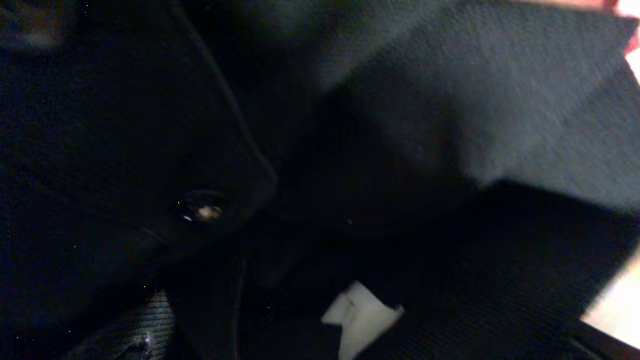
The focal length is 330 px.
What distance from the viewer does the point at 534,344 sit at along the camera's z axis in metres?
0.072

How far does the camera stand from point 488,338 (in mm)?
80

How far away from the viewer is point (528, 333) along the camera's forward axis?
0.074 metres

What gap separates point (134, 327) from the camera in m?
0.074
